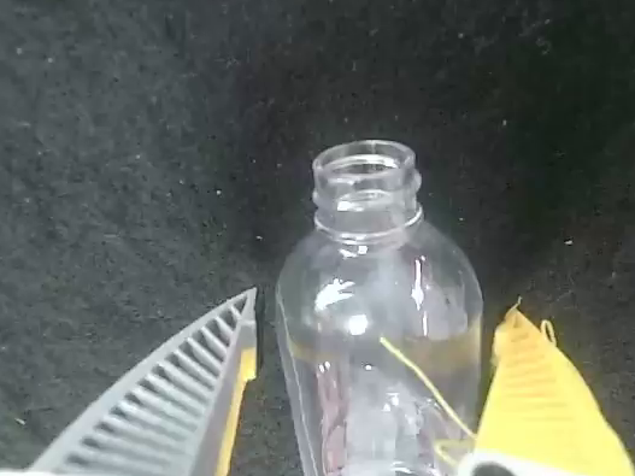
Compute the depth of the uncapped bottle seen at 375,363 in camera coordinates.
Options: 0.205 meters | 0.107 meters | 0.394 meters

0.107 meters

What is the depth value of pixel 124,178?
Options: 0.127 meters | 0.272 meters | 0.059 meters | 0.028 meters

0.127 meters

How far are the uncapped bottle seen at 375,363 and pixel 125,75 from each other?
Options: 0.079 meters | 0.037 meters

0.079 meters

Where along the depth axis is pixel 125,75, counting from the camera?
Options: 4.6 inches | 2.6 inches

4.6 inches

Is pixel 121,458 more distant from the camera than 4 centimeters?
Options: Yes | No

Yes

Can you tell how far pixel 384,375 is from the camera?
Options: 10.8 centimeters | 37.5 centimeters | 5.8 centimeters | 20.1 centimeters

10.8 centimeters

